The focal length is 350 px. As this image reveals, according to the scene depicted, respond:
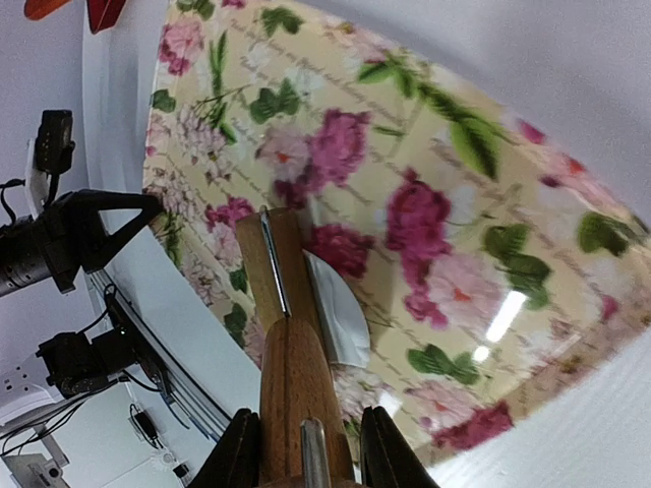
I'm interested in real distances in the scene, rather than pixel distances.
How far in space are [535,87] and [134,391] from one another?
2.903ft

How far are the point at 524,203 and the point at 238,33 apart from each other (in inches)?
5.63

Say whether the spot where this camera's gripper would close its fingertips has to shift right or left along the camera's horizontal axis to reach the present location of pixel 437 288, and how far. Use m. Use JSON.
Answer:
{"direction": "right", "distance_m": 0.042}

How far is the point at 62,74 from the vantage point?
38.7 centimetres

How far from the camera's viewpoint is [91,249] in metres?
0.249

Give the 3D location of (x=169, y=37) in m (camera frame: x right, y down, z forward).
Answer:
(-0.092, -0.129, 0.178)

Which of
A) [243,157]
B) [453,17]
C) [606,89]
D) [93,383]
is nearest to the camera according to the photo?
[606,89]

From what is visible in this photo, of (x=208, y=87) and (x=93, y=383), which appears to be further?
(x=93, y=383)

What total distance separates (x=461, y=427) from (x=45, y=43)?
2.064ft

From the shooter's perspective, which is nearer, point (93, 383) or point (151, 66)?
point (151, 66)

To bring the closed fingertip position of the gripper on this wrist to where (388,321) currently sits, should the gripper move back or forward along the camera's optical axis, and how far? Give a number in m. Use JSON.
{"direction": "forward", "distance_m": 0.053}

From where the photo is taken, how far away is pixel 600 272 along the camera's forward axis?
0.084 m

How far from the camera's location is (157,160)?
23.3cm

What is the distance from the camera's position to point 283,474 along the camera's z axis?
0.063 m

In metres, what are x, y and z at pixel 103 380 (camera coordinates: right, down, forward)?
(-0.308, 0.195, 0.412)

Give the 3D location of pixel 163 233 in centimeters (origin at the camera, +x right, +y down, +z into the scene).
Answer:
(-12.5, -0.9, 26.5)

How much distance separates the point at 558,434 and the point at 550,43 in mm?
146

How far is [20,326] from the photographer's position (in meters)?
0.503

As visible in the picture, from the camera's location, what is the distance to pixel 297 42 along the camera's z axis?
126mm

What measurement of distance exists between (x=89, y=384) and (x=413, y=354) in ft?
1.525

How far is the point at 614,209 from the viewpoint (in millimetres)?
77

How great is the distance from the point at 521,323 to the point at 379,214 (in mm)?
67

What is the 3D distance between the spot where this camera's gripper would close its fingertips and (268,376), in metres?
0.025

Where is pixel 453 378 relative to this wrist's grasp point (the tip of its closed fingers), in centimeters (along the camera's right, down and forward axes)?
(5.5, 0.5, 4.0)

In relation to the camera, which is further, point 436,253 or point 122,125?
point 122,125

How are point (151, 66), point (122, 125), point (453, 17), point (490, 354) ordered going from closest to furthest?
point (453, 17) → point (490, 354) → point (151, 66) → point (122, 125)

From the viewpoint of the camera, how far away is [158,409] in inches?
22.49
